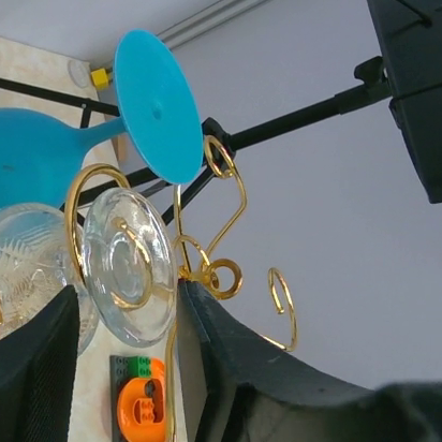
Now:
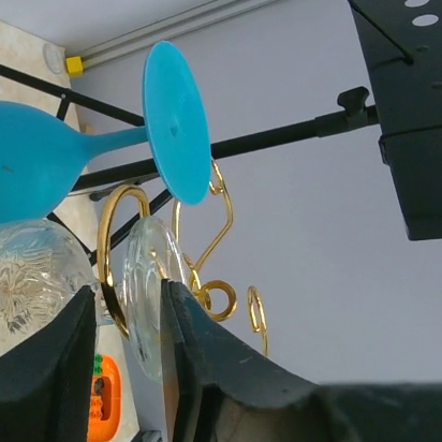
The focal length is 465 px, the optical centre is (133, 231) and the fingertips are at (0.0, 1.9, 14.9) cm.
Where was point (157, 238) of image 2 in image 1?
[125, 209]
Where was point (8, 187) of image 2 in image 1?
[11, 184]
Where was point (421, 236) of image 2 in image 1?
out of view
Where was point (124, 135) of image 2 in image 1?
[112, 125]
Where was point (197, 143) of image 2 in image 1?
[185, 124]
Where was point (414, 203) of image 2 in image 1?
[434, 165]
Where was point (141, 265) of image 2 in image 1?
[99, 236]
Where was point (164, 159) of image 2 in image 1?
[144, 141]
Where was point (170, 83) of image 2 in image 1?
[147, 69]
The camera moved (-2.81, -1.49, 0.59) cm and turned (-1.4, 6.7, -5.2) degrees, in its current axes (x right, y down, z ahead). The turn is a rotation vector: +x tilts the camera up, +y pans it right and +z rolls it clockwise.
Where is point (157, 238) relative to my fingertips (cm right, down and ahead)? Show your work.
Match in image 1: (125, 209)
Lens distortion: small
Corrected for the turn = (125, 209) rotated by (1.4, -6.7, 5.2) degrees = (73, 194)
Disparity in x = 73 - 157 = -84 px
Pixels from centre = 73 - 133 = -60 px
Depth = (focal length * move right - pixels from centre * move ahead) / disparity = (465 * (-2.81) - (-60) * 0.59) / (-84) = (-1306.65 - (-35.4)) / (-84) = -1271.25 / (-84) = 15.1 cm
Right of the camera = (x - centre x) * depth / focal length = (157 - 133) * 15.1 / 465 = 0.8 cm
Down from the camera = (y - centre y) * depth / focal length = (238 - 231) * 15.1 / 465 = 0.2 cm
From the fingertips = (right, down, depth) - fingertips = (0.8, 0.2, 15.1) - (0.0, 1.9, 14.9) = (0.8, -1.7, 0.2) cm
Between the fingers? maybe
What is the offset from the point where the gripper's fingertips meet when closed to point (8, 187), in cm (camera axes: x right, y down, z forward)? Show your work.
Match in image 1: (11, 184)
Lens distortion: small
Corrected for the turn = (11, 184) rotated by (1.4, -6.7, 5.2) degrees = (-44, 157)
Disparity in x = -44 - 8 = -52 px
Pixels from centre = -44 - 133 = -177 px
Depth = (focal length * move right - pixels from centre * move ahead) / disparity = (465 * (-2.81) - (-177) * 0.59) / (-52) = (-1306.65 - (-104.43)) / (-52) = -1202.22 / (-52) = 23.1 cm
Right of the camera = (x - centre x) * depth / focal length = (8 - 133) * 23.1 / 465 = -6.2 cm
Down from the camera = (y - centre y) * depth / focal length = (187 - 231) * 23.1 / 465 = -2.2 cm
From the fingertips = (right, down, depth) - fingertips = (-6.2, -2.2, 23.1) - (0.0, 1.9, 14.9) = (-6.2, -4.1, 8.2) cm
Between the fingers? no
